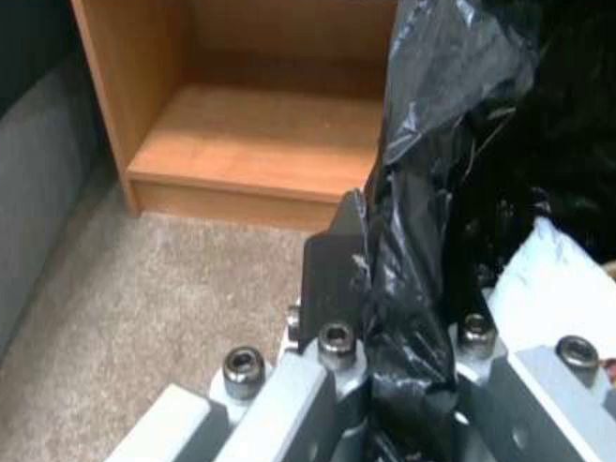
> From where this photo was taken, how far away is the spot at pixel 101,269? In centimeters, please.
Approx. 61.4cm
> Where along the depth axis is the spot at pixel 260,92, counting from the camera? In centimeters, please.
Approx. 75.5cm
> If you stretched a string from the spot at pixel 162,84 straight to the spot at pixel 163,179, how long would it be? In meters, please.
Approx. 0.140m
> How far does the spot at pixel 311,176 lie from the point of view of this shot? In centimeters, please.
Approx. 62.8cm
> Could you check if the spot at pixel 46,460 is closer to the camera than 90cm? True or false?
True
